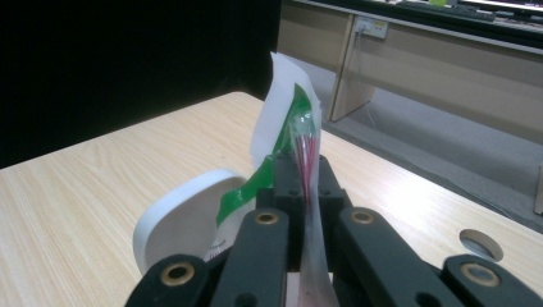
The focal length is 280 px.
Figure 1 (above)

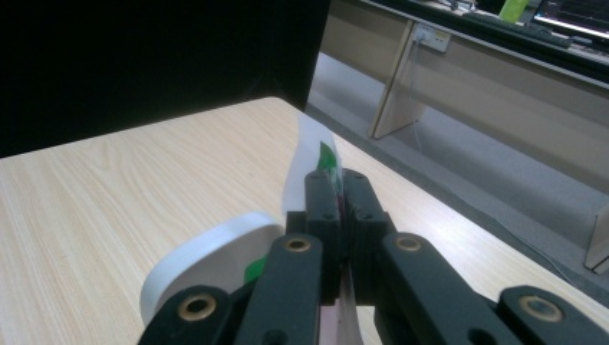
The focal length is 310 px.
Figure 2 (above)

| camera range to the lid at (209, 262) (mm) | 129 |
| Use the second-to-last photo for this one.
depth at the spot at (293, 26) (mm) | 1831 |
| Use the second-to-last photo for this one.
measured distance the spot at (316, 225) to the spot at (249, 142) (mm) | 426 |
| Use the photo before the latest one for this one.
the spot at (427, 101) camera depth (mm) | 1456 |
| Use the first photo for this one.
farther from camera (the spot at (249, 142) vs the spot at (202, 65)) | spot at (202, 65) |
